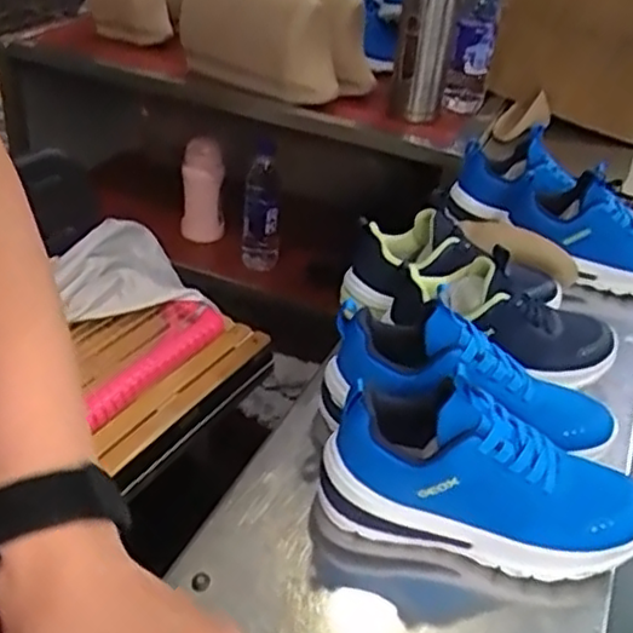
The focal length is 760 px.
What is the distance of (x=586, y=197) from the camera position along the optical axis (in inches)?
32.37

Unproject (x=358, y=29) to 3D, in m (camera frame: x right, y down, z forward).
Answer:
(0.063, -0.427, 1.124)

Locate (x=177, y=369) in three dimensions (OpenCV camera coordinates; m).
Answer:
(-0.182, 0.070, 1.003)

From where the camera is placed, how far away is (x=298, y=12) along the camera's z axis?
107.4 cm

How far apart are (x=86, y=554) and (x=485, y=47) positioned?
0.95 metres

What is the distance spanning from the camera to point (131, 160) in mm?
1550

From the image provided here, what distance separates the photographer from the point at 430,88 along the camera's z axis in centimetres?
105.5

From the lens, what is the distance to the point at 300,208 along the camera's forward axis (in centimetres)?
130.1

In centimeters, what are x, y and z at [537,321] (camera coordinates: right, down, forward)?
(19.0, 0.4, 65.5)

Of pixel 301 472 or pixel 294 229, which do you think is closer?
pixel 301 472

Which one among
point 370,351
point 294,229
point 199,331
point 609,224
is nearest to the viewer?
point 370,351

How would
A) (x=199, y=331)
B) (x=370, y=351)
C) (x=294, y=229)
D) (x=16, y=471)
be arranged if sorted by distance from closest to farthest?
(x=16, y=471) → (x=370, y=351) → (x=199, y=331) → (x=294, y=229)

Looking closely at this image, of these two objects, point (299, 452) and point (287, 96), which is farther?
point (287, 96)

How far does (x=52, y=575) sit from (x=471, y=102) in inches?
40.05

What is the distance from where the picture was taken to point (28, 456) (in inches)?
11.62

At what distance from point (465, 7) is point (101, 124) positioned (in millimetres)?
860

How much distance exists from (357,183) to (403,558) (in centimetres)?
77.3

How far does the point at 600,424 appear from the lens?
0.58 m

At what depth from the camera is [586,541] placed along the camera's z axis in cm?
50.1

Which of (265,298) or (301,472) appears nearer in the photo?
(301,472)

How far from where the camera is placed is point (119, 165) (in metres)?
1.57

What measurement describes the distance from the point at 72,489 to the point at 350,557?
0.29 m

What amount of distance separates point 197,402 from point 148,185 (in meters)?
0.69
